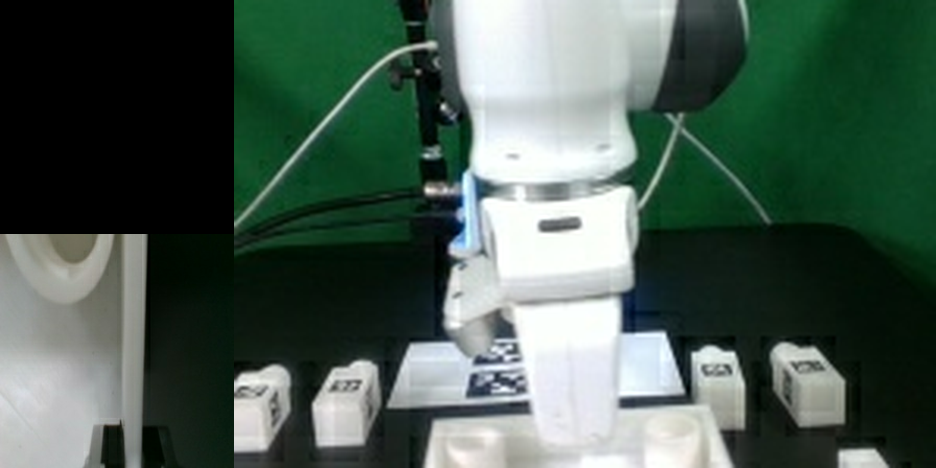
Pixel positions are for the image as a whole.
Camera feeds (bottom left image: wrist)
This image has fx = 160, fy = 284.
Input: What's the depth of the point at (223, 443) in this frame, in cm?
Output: 13.3
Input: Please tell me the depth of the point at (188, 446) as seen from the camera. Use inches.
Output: 5.1
